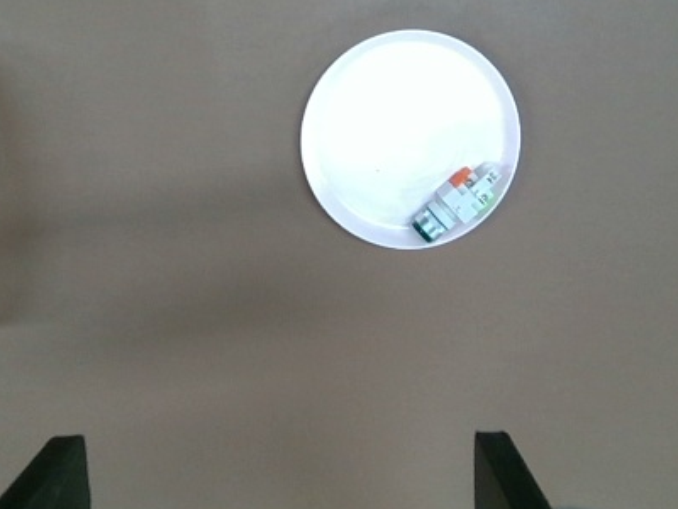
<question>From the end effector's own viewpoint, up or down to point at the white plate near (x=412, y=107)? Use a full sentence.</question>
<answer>Shift up, then it points at the white plate near (x=412, y=107).</answer>
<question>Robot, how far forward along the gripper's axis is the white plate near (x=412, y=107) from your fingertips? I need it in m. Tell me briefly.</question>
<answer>I'd say 0.412 m.</answer>
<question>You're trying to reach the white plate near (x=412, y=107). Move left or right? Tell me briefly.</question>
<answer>It's right for the white plate near (x=412, y=107).</answer>
